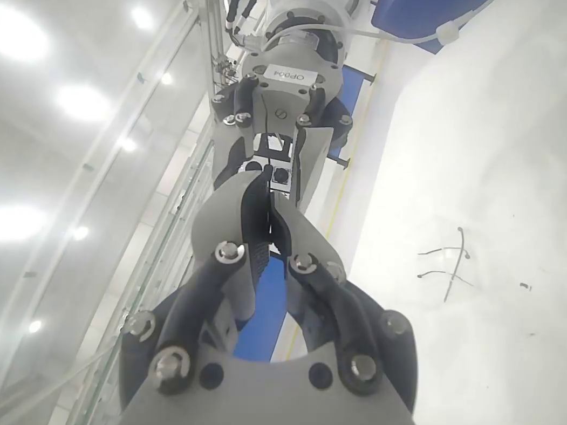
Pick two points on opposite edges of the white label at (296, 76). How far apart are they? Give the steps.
Real size ≈ 3.7 cm
Edges: (266, 70), (315, 80)
Apparent size = √((315 - 266)² + (80 - 70)²) = 50 px
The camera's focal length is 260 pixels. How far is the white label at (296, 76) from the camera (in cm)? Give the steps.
Distance = focal length · real size / apparent size = 260 · 3.7 / 50 = 19.2 cm
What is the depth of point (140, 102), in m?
4.400
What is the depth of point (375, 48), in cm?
395.7
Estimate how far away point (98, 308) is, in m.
5.213
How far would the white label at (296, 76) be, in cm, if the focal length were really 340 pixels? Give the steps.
Distance = focal length · real size / apparent size = 340 · 3.7 / 50 = 25.2 cm
